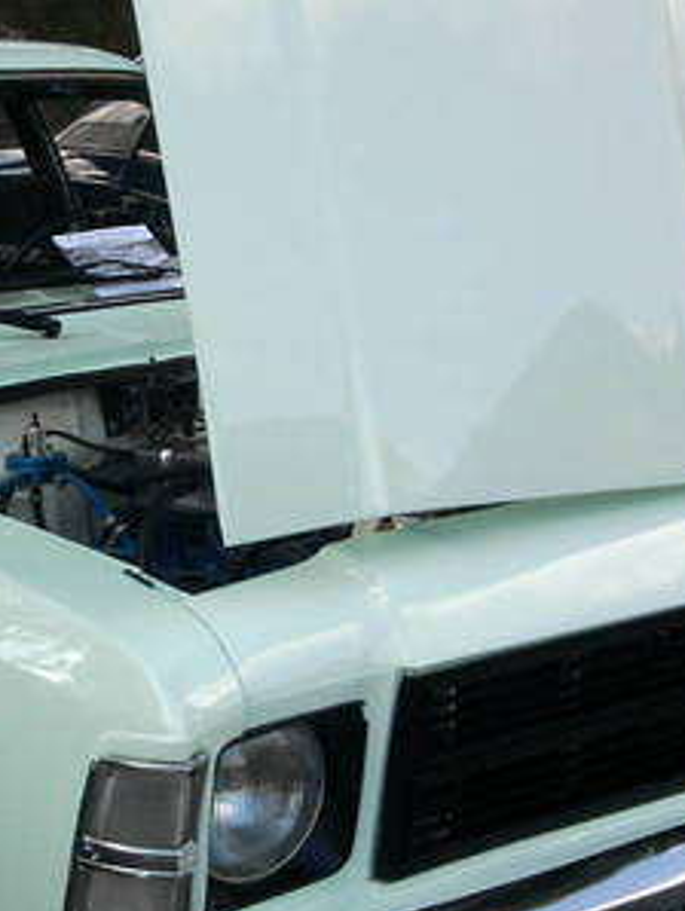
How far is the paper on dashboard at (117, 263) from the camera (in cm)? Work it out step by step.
Edges: (69, 266), (176, 258)
Physical span ≈ 24.5 cm
Span in pixels = √((176 − 69)² + (266 − 258)²) = 107 px
Focal length ≈ 1880 px
Depth = focal length × physical span ÷ span in pixels = 1880 × 24.5 ÷ 107 = 430.5 cm
